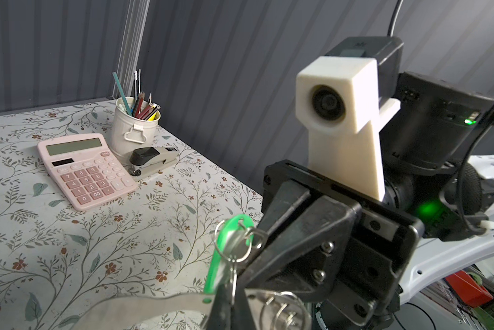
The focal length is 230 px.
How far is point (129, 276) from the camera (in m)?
0.336
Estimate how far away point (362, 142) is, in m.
0.129
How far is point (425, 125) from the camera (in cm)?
15.9
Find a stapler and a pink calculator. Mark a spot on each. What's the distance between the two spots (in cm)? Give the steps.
Stapler: at (149, 160), depth ~ 49.2 cm
Pink calculator: at (89, 174), depth ~ 42.0 cm
Gap in the image plane ~ 9.1 cm
Depth gap = 49.2 - 42.0 = 7.2 cm
Distance = sqrt(gap in the image plane**2 + depth gap**2) = sqrt(9.1**2 + 7.2**2) = 11.6 cm
